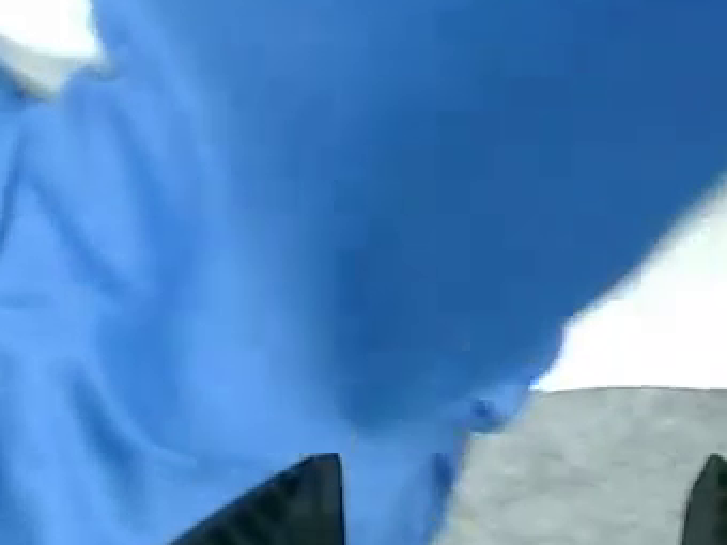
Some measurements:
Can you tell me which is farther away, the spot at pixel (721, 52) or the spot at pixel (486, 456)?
spot at pixel (486, 456)
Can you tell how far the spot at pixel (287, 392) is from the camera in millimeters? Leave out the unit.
135
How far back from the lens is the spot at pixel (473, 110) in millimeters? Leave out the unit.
129
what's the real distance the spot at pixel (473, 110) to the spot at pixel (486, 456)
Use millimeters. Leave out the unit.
108
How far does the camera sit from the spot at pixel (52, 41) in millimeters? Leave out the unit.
173
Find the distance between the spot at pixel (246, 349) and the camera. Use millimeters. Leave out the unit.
136
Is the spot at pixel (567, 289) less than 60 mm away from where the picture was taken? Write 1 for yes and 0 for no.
0
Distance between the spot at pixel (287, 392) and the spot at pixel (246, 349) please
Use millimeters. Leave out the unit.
8
